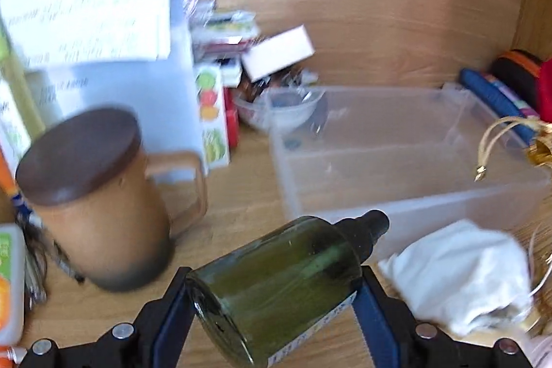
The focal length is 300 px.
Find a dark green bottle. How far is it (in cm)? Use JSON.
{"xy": [264, 297], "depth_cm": 8.5}
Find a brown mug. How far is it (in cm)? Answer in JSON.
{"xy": [86, 175], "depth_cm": 12.9}
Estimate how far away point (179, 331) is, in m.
0.089
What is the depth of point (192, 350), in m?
0.177
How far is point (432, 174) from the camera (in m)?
0.301
